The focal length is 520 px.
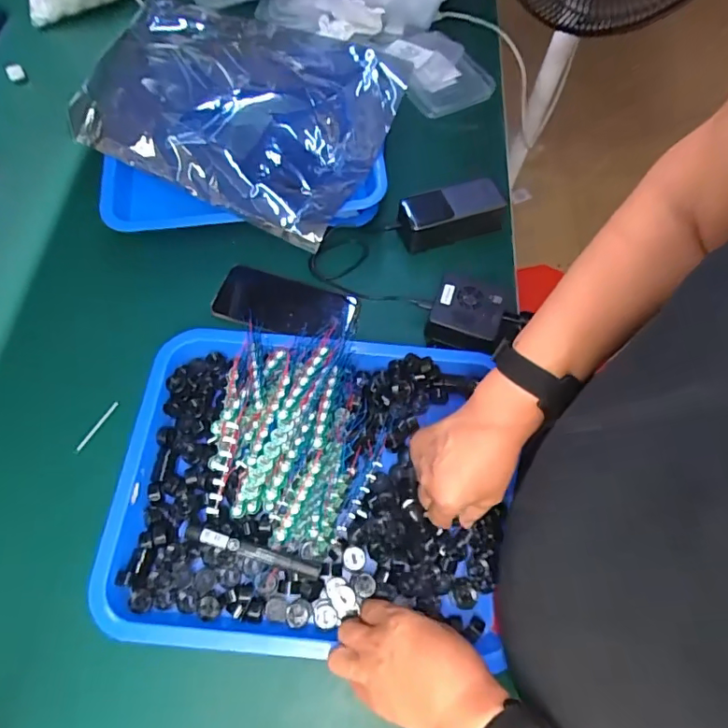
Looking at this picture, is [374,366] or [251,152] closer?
[374,366]

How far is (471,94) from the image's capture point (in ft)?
2.501

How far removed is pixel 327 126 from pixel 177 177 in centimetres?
18.6

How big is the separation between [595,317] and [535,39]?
77.4 cm

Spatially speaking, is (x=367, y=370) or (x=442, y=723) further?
(x=367, y=370)

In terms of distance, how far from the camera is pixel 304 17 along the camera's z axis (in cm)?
76.7

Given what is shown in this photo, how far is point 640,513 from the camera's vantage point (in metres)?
0.224

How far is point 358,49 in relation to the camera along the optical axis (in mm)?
608

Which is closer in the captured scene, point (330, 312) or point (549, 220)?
point (330, 312)

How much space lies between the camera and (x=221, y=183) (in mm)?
585

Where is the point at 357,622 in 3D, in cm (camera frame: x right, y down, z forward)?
(-0.6, 21.1, 42.6)

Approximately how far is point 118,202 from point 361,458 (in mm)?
394

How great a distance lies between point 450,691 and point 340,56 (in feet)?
2.166

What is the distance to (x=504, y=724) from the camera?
0.318 metres

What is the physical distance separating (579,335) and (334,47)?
1.612 feet

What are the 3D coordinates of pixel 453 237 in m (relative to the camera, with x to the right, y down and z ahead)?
(0.116, -0.164, 0.670)

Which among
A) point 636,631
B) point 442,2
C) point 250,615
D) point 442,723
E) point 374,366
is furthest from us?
point 442,2

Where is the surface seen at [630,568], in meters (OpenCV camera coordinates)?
(0.117, 0.090, 0.230)

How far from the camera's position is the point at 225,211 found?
1.932 feet

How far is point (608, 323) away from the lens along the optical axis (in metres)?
0.380

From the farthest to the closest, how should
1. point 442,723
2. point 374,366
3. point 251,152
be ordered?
point 251,152, point 374,366, point 442,723

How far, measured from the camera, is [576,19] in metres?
0.684

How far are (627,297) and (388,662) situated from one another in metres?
0.314
